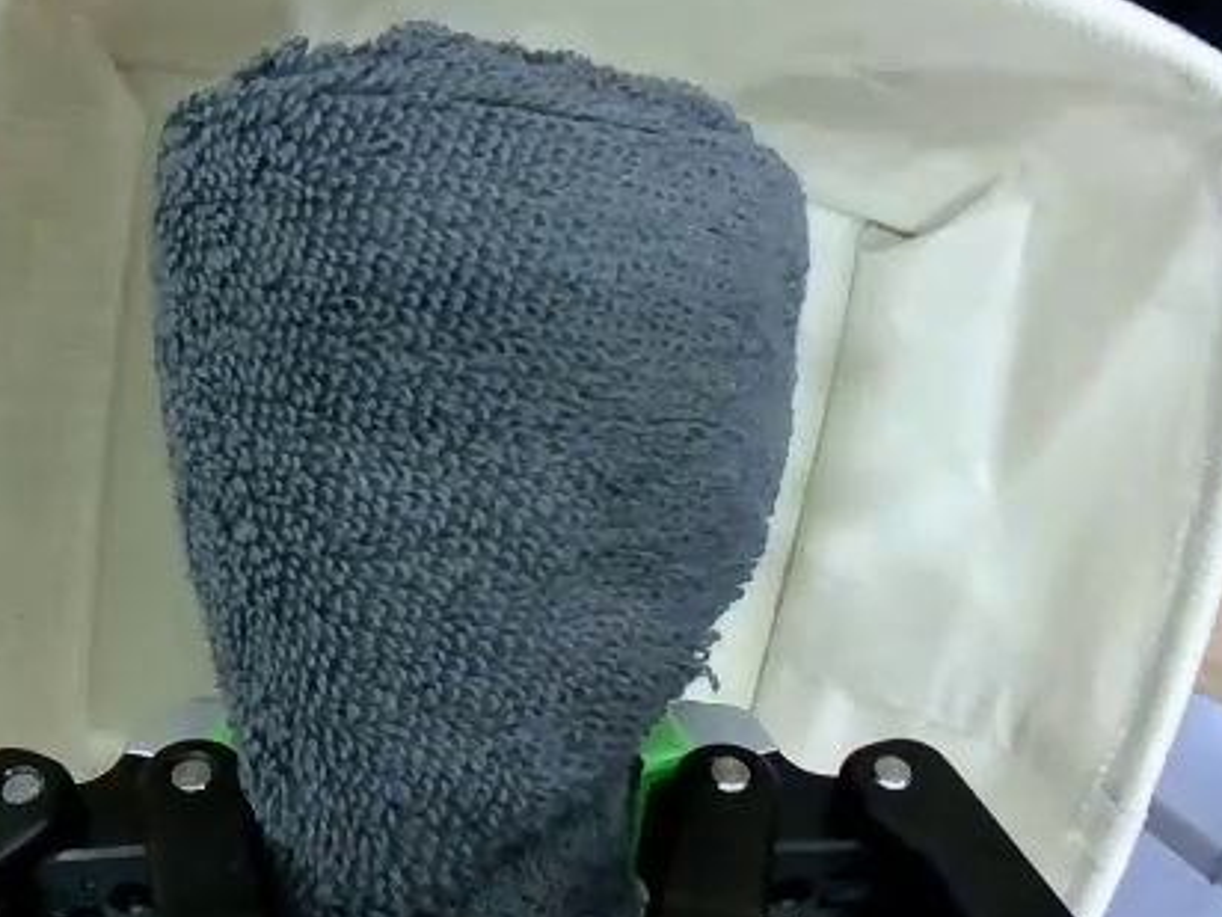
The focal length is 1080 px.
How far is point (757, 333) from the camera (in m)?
0.107
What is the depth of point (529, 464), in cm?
10.0
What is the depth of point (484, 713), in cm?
10.2
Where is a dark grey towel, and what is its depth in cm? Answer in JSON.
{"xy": [481, 286], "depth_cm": 9.7}
